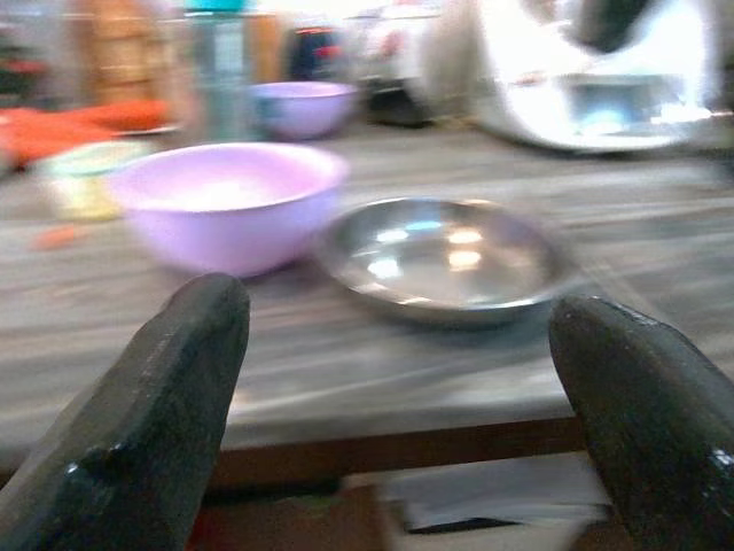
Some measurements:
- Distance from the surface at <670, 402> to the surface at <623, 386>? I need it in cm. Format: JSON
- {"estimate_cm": 1.0}
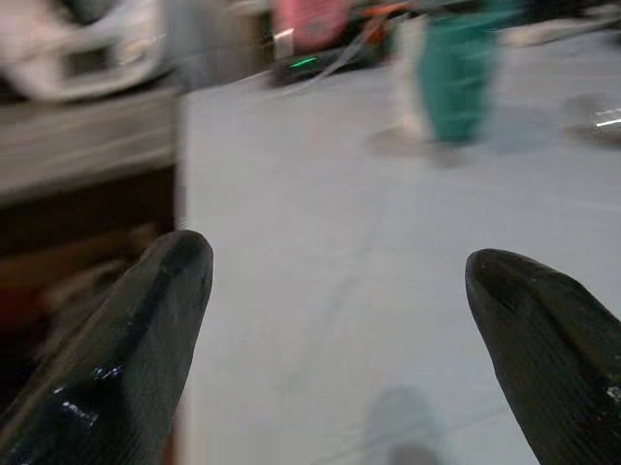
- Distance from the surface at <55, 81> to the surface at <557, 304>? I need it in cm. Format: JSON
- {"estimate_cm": 95.4}
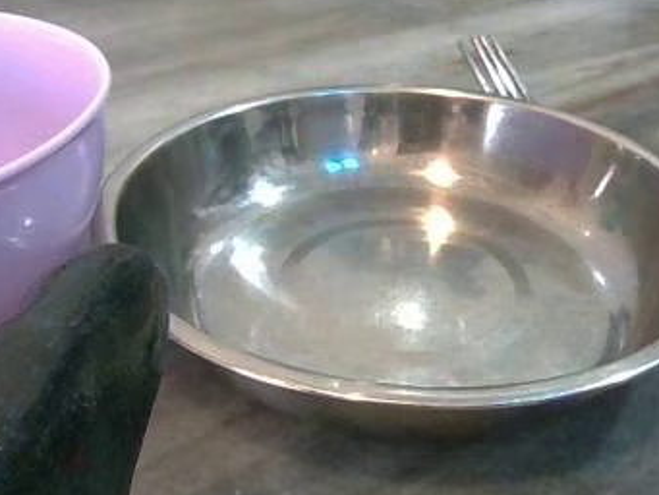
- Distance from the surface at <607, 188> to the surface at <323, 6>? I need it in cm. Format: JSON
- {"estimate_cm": 29.6}
